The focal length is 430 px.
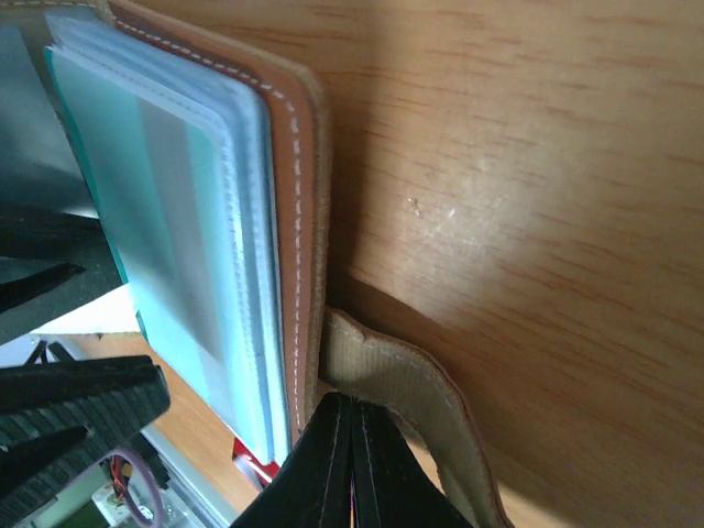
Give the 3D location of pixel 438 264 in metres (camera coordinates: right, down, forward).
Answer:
(0.013, 0.001, 0.062)

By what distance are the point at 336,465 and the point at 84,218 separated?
88mm

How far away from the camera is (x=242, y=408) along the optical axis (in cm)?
10.0

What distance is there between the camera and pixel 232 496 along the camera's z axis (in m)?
0.25

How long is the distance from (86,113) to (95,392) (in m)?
0.05

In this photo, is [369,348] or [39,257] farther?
[39,257]

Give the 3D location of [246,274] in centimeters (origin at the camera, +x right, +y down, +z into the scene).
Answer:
(-1.6, 0.2, 6.9)

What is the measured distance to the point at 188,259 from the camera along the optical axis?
81 mm

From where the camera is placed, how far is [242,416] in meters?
0.10

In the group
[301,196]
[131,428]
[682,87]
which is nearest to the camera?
[682,87]

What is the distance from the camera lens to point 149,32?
7.2 centimetres

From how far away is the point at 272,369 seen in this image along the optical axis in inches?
3.29

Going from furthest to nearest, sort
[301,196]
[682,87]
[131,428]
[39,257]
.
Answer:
[39,257] → [131,428] → [301,196] → [682,87]

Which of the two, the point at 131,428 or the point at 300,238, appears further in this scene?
the point at 131,428

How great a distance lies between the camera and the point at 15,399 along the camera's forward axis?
0.07m

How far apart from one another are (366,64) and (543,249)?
0.03m

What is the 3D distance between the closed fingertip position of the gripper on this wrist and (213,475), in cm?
20.9

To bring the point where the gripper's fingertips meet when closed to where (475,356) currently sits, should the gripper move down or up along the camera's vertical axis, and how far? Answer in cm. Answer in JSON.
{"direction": "up", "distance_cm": 1.9}

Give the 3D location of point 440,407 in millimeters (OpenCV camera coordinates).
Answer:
(16, 25, 73)

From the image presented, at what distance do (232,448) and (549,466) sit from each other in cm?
16.3

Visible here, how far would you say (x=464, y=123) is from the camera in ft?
0.16

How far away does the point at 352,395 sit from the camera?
8.6 centimetres

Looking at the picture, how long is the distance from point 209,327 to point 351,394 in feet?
0.11

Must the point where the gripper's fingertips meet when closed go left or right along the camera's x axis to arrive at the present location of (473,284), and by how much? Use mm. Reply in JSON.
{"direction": "right", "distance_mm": 17}

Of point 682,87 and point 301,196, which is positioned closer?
point 682,87

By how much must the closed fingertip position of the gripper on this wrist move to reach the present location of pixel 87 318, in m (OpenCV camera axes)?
(-0.093, -0.013, 0.057)
